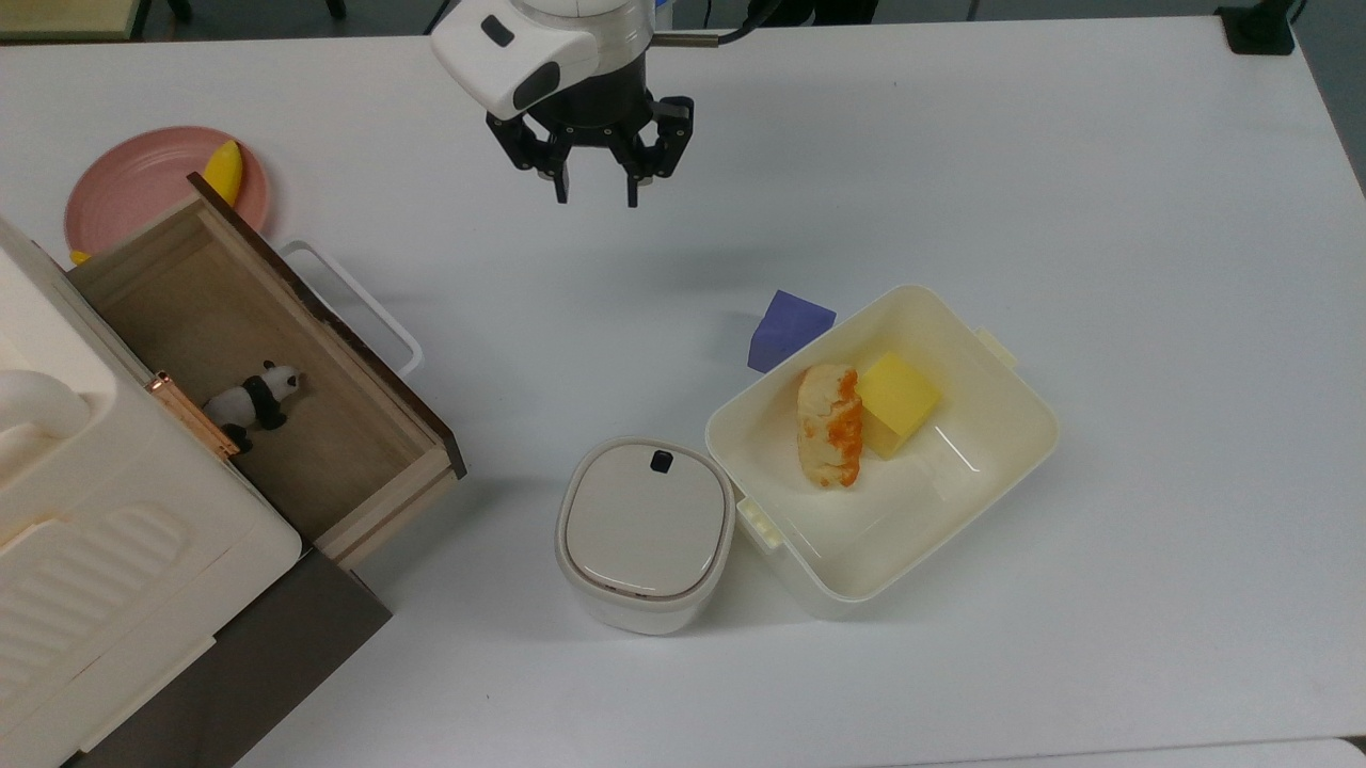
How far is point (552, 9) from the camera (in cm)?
49.8
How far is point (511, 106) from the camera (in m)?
0.52
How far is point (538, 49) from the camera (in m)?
0.51
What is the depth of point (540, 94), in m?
0.53
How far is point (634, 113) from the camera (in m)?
0.62
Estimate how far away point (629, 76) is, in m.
0.57
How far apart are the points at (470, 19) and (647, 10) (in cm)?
9.7
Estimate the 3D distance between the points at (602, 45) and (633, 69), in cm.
4.9
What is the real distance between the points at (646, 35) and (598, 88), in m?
0.04
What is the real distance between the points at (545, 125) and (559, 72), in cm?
11.5
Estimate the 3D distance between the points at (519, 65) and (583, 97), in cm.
6.8
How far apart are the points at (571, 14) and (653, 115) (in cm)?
13.9
